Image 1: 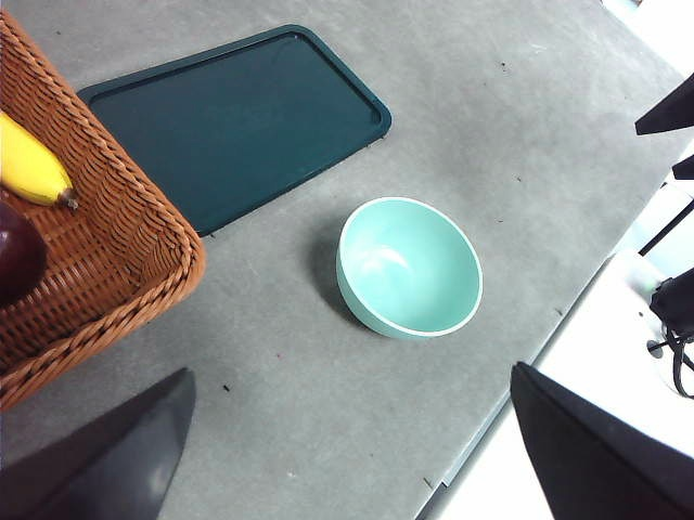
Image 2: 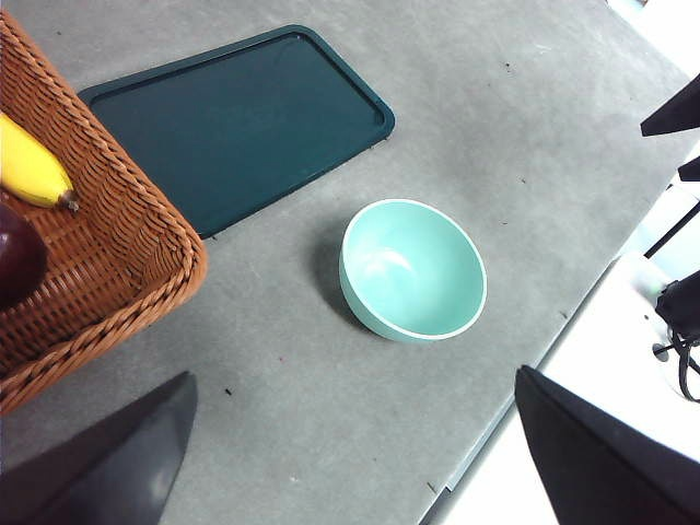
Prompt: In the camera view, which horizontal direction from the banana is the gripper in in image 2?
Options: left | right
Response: right

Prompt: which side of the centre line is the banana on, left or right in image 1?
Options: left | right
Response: left

